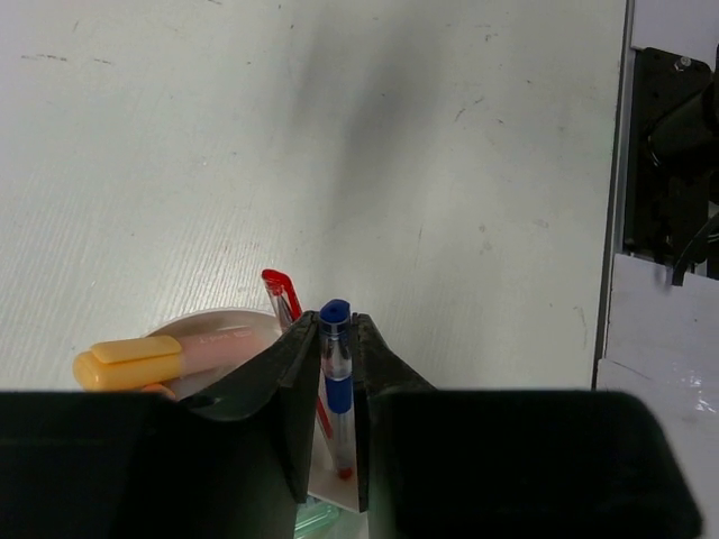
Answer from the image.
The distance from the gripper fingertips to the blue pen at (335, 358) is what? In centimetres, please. 1.2 centimetres.
